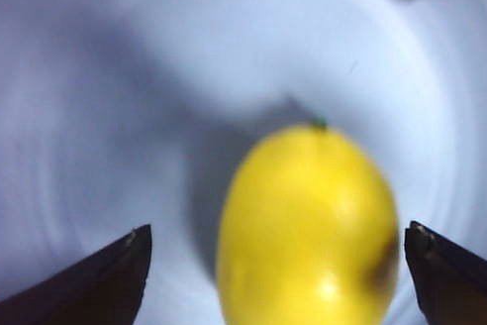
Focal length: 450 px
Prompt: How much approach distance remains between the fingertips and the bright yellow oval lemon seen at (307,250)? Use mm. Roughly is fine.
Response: Roughly 6 mm.

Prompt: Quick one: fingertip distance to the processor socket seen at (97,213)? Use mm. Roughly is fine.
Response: The camera can't see the processor socket from here.

